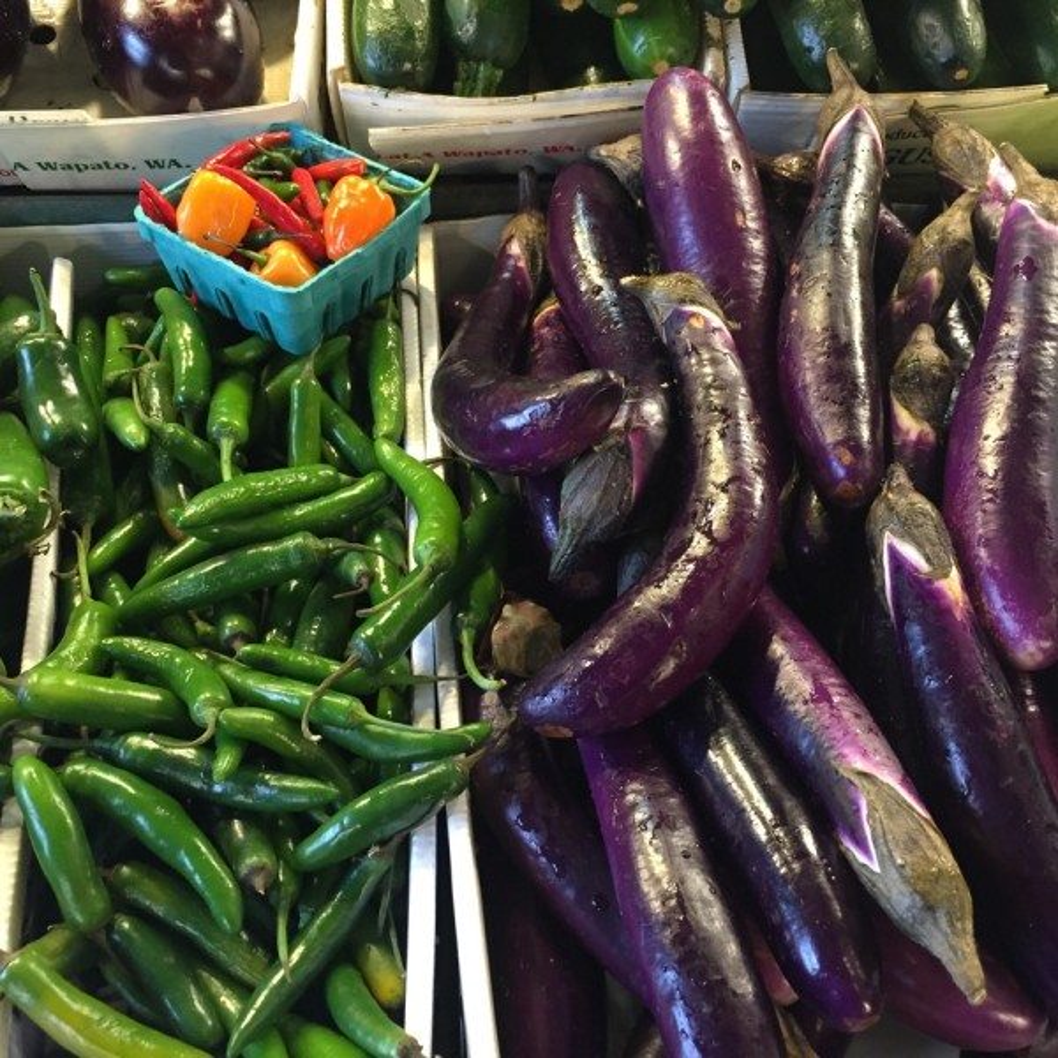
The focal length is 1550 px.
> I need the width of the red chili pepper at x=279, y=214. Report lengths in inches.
0.4 inches
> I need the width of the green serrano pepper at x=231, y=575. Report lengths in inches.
0.7 inches
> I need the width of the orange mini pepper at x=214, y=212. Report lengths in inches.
1.5 inches
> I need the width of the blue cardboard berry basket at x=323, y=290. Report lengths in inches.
4.2 inches
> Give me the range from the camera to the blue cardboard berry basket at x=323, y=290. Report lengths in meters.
0.720 meters
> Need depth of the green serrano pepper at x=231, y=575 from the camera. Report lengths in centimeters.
67.2 centimeters
